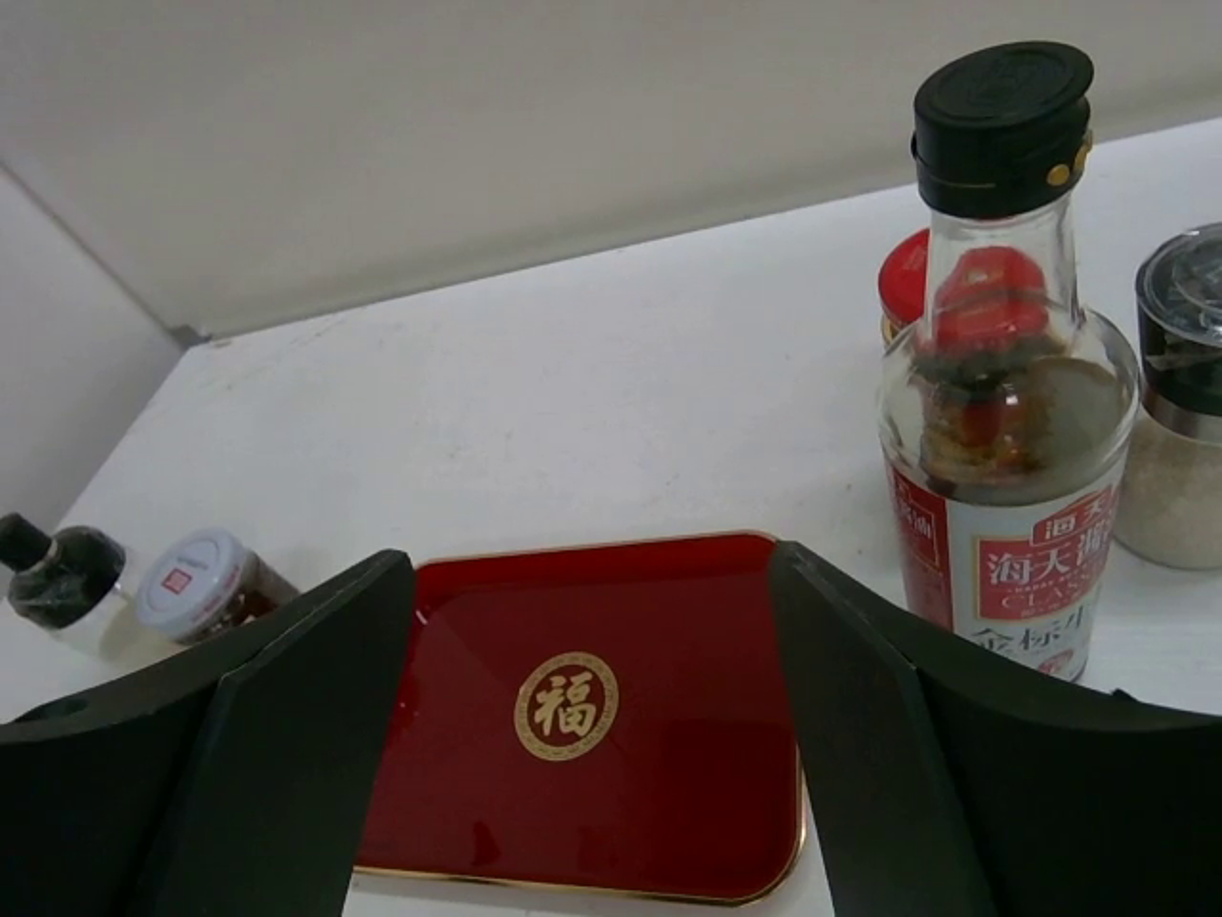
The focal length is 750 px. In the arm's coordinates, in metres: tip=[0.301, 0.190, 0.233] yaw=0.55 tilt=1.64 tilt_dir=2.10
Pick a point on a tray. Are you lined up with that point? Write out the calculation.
Tray: at (592, 734)
Spot straight below the gripper: (799, 857)
Gap right in the picture ≈ -0.089 m
Gap up in the picture ≈ 0.066 m
Picture right, in the arm's axes = (cos(yaw), sin(yaw)) = (cos(0.55), sin(0.55)) = (0.853, 0.523)
Picture up, in the arm's axes = (-sin(yaw), cos(yaw)) = (-0.523, 0.853)
Move = gap right * picture right + gap up * picture up = -0.089 * (0.853, 0.523) + 0.066 * (-0.523, 0.853) = (-0.110, 0.010) m
New position = tip + move = (0.301, 0.190) + (-0.110, 0.010) = (0.191, 0.200) m
Length of the move = sqrt((-0.110)^2 + 0.010^2) = 0.110 m
Lined up (within 0.02 m)? 0.110 >= 0.02, so no
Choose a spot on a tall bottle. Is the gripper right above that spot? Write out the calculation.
Tall bottle: at (1007, 402)
Spot straight below the gripper: (799, 857)
Gap right in the picture ≈ 0.094 m
Gap up in the picture ≈ 0.048 m
Picture right, in the arm's axes = (cos(yaw), sin(yaw)) = (cos(0.55), sin(0.55)) = (0.853, 0.523)
Picture up, in the arm's axes = (-sin(yaw), cos(yaw)) = (-0.523, 0.853)
Move = gap right * picture right + gap up * picture up = 0.094 * (0.853, 0.523) + 0.048 * (-0.523, 0.853) = (0.055, 0.090) m
New position = tip + move = (0.301, 0.190) + (0.055, 0.090) = (0.356, 0.280) m
Length of the move = sqrt(0.055^2 + 0.090^2) = 0.105 m
Lined up (within 0.02 m)? 0.105 >= 0.02, so no
